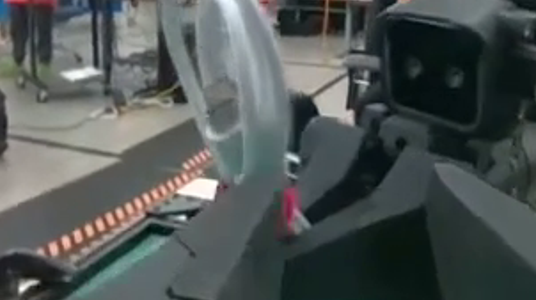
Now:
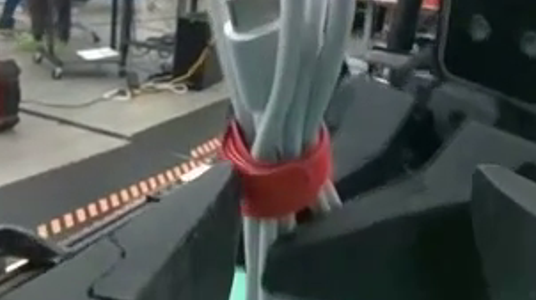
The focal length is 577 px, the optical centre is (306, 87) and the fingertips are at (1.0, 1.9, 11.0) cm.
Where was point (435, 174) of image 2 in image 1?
[381, 194]
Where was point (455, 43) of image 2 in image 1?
[397, 80]
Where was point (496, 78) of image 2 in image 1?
[432, 106]
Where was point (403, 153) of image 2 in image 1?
[362, 177]
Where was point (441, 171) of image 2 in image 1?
[385, 191]
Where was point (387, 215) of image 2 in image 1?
[343, 232]
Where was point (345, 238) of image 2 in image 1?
[313, 253]
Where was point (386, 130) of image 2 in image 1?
[344, 161]
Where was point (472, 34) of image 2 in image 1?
[409, 72]
